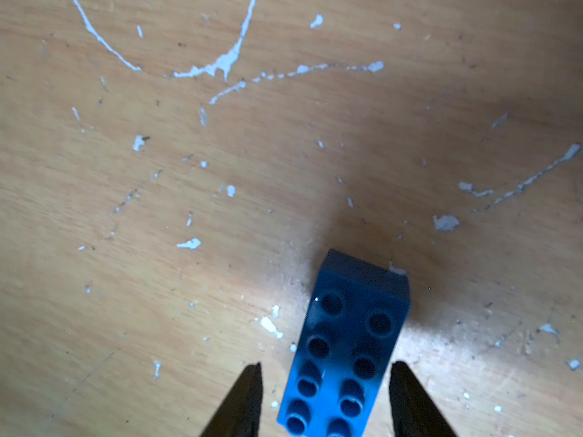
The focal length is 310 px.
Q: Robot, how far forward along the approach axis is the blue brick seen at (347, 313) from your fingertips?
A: Still 0.5 inches.
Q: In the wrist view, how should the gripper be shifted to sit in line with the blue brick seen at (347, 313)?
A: 0.4 inches to the right and 0.6 inches up should do it.
